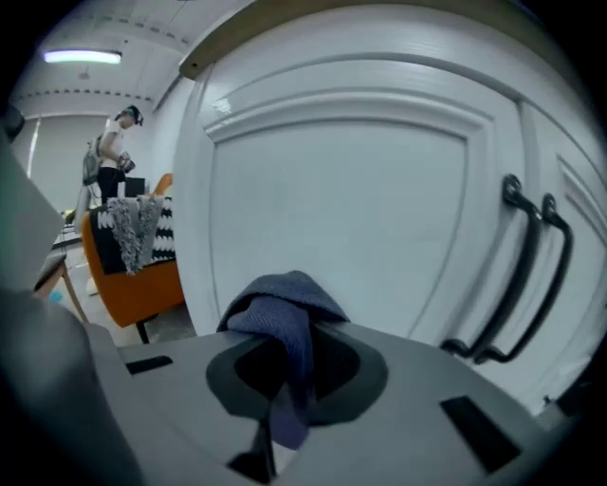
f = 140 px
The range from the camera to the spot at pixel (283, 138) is 3 inches.
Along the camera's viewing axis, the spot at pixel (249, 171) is 4 inches out.
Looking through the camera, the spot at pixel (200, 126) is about 4 inches away.
